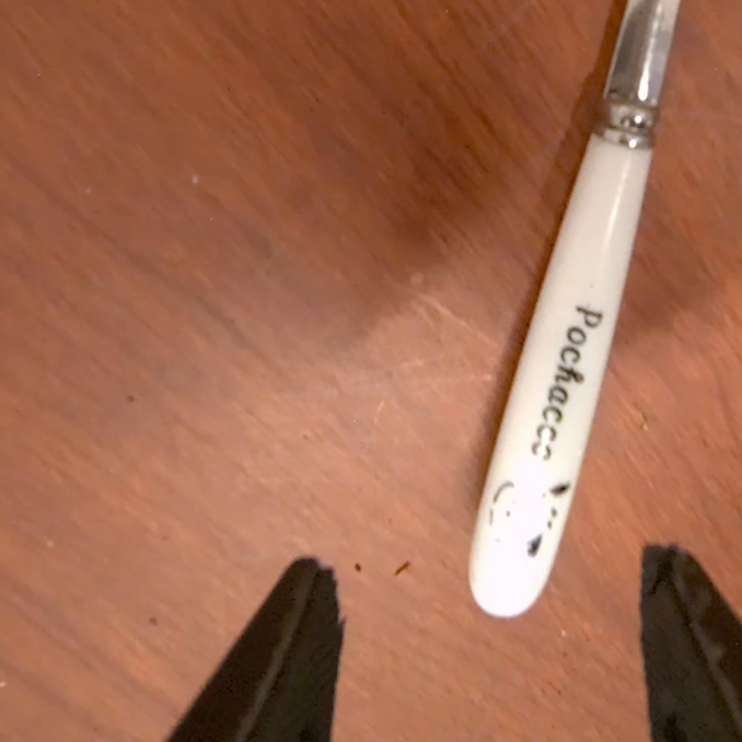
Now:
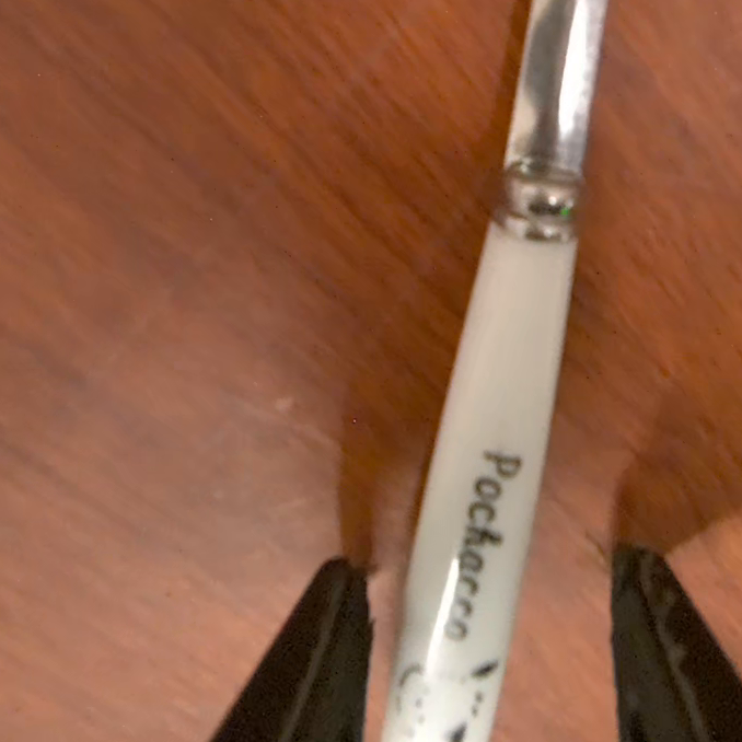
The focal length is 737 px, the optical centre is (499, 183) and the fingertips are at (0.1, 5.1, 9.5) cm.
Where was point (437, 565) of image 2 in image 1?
[532, 395]
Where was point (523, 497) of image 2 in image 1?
[601, 344]
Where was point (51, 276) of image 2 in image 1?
[262, 165]
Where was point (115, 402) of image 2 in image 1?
[291, 268]
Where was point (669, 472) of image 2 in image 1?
[701, 352]
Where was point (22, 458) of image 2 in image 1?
[213, 312]
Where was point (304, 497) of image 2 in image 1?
[422, 358]
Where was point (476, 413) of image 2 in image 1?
[571, 277]
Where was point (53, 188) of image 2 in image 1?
[275, 98]
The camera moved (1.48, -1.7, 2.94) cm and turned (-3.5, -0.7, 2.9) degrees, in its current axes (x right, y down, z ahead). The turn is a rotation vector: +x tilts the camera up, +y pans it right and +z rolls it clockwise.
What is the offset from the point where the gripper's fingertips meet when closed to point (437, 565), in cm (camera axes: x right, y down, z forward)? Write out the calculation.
Match in image 1: (532, 395)
Lens distortion: small
With the camera's turn undone = (532, 395) rotated by (3.5, 0.7, -2.9) degrees = (550, 345)
Parallax in y = 345 - 565 = -220 px
Pixels from centre = 345 - 183 = 162 px
Depth = (focal length × move down - pixels from centre × move ahead) / parallax = (737 × (-1.7) - 162 × 2.94) / (-220) = (-1252.9 - 476.28) / (-220) = -1729.18 / (-220) = 7.9 cm
Right of the camera ≈ -0.7 cm
Down from the camera ≈ 3.8 cm
Offset = (right, down, depth) - fingertips = (-0.7, 3.8, 7.9) - (0.1, 5.1, 9.5) = (-0.8, -1.3, -1.6) cm
If I closed now, would that point be between the fingertips? no
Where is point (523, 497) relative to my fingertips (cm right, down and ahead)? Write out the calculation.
Match in image 1: (601, 344)
Lens distortion: small
With the camera's turn undone = (601, 344) rotated by (3.5, 0.7, -2.9) degrees = (616, 292)
Parallax in y = 292 - 497 = -205 px
Pixels from centre = 292 - 183 = 109 px
Depth = (focal length × move down - pixels from centre × move ahead) / parallax = (737 × (-1.7) - 109 × 2.94) / (-205) = (-1252.9 - 320.46) / (-205) = -1573.36 / (-205) = 7.7 cm
Right of the camera ≈ 0.3 cm
Down from the camera ≈ 3.1 cm
Offset = (right, down, depth) - fingertips = (0.3, 3.1, 7.7) - (0.1, 5.1, 9.5) = (0.2, -2.0, -1.8) cm
If I closed now, would that point be between the fingertips? no
